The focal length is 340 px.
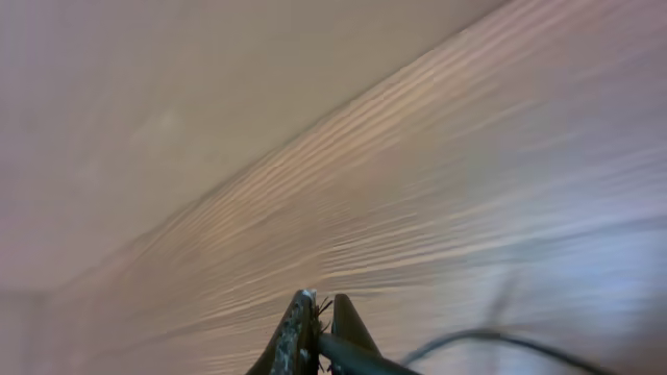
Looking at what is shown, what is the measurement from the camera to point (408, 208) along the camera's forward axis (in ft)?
0.82

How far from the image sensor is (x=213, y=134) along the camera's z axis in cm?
34.2

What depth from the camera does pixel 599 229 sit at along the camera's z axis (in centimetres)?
17.3

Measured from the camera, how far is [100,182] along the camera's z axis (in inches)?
15.58

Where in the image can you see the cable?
(470,333)

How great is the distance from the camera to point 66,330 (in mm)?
670

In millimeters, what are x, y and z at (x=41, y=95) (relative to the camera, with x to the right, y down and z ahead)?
(-236, -74, 273)

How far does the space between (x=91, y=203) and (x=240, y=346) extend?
28.1 cm

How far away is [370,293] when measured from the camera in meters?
0.25

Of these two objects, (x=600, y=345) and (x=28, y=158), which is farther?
(x=28, y=158)

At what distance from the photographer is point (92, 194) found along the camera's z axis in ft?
1.36

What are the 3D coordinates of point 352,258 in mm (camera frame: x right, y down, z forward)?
(18, 58, 269)

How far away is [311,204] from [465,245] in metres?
0.15

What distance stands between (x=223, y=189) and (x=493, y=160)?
0.32 metres

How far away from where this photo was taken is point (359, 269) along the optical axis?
263 millimetres

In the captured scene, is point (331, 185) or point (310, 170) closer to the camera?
point (331, 185)

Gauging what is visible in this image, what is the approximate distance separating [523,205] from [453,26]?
0.15 m
